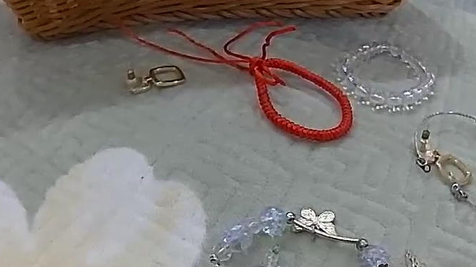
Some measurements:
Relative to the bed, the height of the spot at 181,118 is 0 mm.
